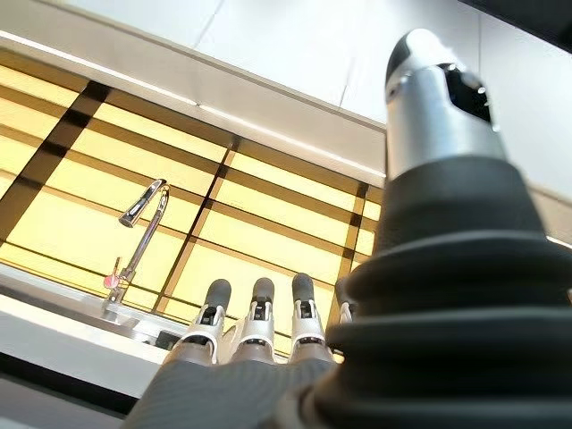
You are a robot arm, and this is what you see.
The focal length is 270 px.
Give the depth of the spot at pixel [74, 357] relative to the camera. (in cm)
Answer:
31.1
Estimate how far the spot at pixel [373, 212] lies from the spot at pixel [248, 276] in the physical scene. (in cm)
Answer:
54.2
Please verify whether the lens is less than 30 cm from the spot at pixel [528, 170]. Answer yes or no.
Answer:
No.
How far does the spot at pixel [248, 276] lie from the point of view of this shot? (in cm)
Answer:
96.4
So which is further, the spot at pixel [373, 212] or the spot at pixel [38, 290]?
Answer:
spot at pixel [373, 212]
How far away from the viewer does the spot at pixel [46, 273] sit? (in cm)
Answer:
86.1
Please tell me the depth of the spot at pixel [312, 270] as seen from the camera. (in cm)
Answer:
102.0
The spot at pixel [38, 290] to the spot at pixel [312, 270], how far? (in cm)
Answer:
80.9
